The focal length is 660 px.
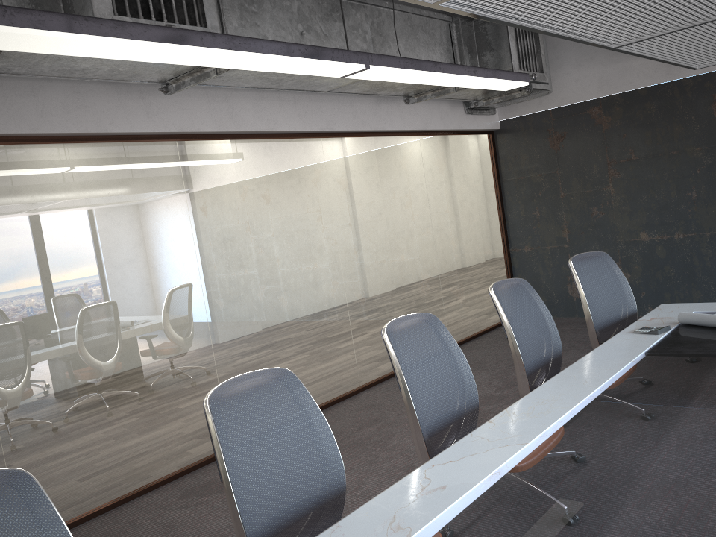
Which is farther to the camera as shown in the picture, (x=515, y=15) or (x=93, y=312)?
(x=93, y=312)

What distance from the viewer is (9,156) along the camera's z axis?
4.02 m

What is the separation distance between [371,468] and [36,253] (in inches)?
99.2

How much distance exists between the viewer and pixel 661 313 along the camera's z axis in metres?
4.16

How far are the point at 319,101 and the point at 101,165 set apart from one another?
215cm

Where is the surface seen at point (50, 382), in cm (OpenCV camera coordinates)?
(-191, 70, 412)

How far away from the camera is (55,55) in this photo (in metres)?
3.32

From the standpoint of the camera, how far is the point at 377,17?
16.6 ft

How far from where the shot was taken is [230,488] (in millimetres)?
2072

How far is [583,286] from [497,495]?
99.9 inches

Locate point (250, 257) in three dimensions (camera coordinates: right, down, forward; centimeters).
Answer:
(-87, -9, 536)

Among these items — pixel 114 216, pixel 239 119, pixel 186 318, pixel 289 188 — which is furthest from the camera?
pixel 289 188

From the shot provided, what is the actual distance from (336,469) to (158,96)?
327 centimetres

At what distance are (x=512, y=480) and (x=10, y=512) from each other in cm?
144

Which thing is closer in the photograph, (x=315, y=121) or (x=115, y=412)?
(x=115, y=412)

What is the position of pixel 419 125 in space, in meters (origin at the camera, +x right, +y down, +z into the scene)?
(0.65, -1.52, 7.02)

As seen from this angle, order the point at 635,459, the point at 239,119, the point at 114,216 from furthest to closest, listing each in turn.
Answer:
the point at 239,119, the point at 114,216, the point at 635,459

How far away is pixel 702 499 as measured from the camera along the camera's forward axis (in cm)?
182

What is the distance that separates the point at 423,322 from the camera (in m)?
3.06

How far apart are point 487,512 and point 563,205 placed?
21.5 ft

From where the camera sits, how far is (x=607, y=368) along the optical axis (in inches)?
125

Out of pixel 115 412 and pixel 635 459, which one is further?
pixel 115 412

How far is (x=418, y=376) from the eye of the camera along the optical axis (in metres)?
2.86
